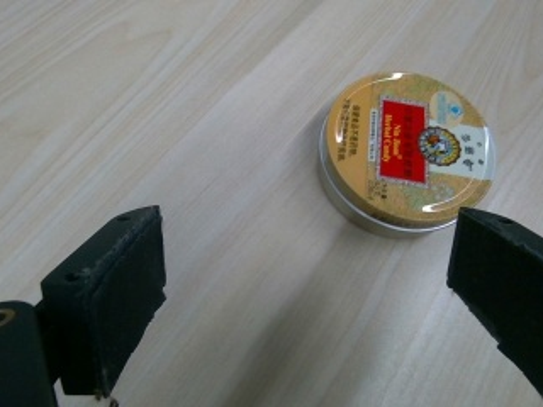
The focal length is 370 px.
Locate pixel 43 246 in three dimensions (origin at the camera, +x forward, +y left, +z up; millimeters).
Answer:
(147, 91, -17)

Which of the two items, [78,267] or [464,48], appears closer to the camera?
[78,267]

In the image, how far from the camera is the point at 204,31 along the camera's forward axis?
19.5 cm

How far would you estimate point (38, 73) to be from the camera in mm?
178

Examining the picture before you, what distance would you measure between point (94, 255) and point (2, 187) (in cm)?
11.7

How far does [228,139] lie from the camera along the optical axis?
17.1 cm

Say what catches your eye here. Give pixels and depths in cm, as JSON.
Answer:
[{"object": "tin", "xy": [406, 151], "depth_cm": 14.6}, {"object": "gap midpoint", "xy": [331, 301], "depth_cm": 14.6}]

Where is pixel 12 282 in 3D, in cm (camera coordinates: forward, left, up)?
(14.2, 10.0, -3.0)

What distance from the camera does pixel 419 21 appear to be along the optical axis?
8.17 inches

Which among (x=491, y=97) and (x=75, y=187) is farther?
(x=491, y=97)

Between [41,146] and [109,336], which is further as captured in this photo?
[41,146]

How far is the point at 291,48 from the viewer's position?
0.19 m

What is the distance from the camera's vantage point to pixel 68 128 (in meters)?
0.17

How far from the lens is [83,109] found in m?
0.17

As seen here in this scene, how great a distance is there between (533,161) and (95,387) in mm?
201

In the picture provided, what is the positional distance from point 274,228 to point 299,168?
3.1cm

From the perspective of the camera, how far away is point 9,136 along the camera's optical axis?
0.17 metres

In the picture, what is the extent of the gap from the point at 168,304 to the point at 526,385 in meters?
0.14
